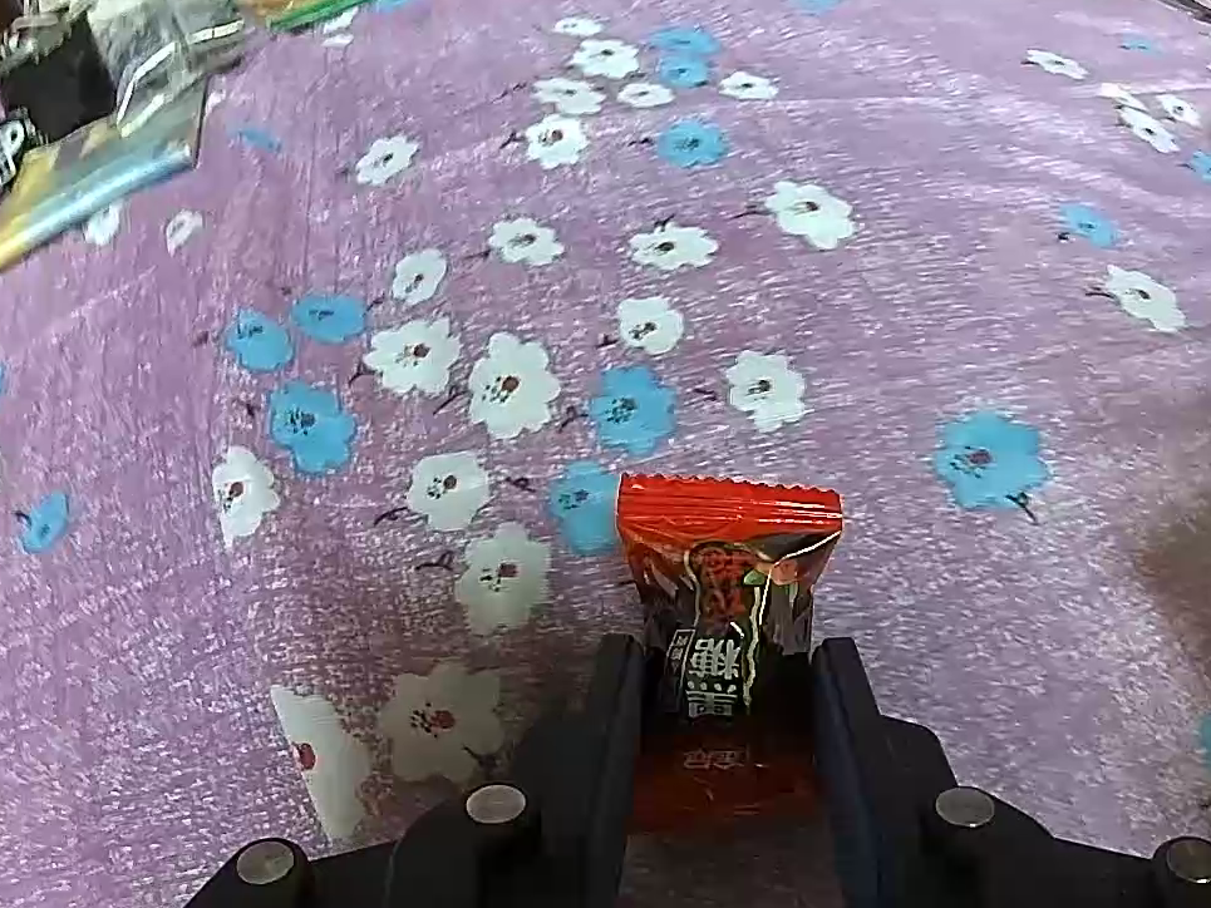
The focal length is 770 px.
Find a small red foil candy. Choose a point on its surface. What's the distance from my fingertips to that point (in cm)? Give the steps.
Where the fingertips would meet: pixel (721, 657), depth ≈ 13.1 cm
Small red foil candy: pixel (723, 556), depth ≈ 12.1 cm
Ahead = object depth − fingertip depth = 12.1 − 13.1 = -1.0 cm
Right of the fingertips ≈ 0.0 cm
Down from the fingertips ≈ -1.9 cm
Total distance = √(ahead² + right² + down²) = √((-1.0)² + 0.0² + (-1.9)²) = 2.1 cm
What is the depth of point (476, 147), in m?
0.217
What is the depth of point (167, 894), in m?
0.103
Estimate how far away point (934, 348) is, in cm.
18.2
